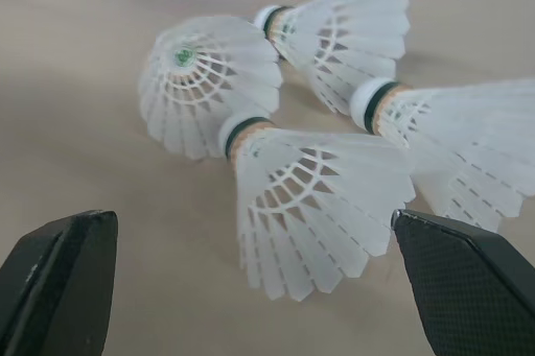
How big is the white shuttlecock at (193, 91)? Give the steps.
True size ~ 7.0 cm
Edge pixels: (148, 131), (262, 34)
Size in the image = sqrt((262 - 148)**2 + (131 - 34)**2) = 150 px
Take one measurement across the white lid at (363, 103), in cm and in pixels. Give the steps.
True size ~ 2.1 cm
Edge pixels: (353, 121), (378, 79)
Size in the image = sqrt((378 - 353)**2 + (121 - 79)**2) = 49 px
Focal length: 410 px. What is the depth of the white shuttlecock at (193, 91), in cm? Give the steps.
Distance from the camera = focal length * true size / size in the image = 410 * 7.0 / 150 = 19.1 cm
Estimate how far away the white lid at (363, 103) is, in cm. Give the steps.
Distance from the camera = focal length * true size / size in the image = 410 * 2.1 / 49 = 17.6 cm
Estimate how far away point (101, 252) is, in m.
0.086
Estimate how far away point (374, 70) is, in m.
0.206
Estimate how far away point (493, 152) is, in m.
0.147
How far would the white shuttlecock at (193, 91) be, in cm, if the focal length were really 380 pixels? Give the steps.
Distance from the camera = focal length * true size / size in the image = 380 * 7.0 / 150 = 17.7 cm
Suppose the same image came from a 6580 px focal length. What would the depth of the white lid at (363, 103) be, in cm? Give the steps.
Distance from the camera = focal length * true size / size in the image = 6580 * 2.1 / 49 = 282.0 cm
